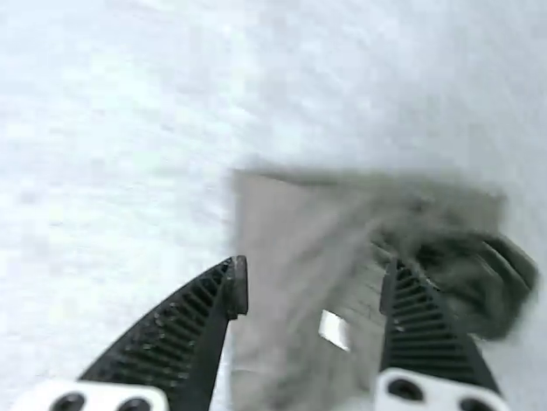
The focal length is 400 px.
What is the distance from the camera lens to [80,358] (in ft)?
0.864

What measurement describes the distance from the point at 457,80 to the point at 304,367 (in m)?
0.199

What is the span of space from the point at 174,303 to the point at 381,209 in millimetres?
173

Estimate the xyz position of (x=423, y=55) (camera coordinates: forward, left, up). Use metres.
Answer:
(0.235, -0.087, 0.087)

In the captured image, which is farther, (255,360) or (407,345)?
(255,360)

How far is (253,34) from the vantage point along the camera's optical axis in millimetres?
234

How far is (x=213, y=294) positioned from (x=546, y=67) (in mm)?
239

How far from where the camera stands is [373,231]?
0.248 meters

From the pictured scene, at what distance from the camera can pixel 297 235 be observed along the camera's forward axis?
9.79 inches

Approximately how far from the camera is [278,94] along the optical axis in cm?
23.9

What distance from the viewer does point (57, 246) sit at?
257mm

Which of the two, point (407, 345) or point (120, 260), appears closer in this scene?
point (407, 345)

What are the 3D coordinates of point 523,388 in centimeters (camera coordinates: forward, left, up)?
(26.2, -16.2, -11.9)

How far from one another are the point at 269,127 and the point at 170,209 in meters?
0.082

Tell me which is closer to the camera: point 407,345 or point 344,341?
point 407,345

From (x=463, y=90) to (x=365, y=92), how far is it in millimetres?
57

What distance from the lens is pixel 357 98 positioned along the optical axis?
23.8 cm

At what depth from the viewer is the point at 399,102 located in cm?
23.9

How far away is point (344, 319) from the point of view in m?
0.251

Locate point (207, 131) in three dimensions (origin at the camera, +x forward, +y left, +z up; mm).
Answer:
(245, 41, 46)

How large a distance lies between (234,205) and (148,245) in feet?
0.204
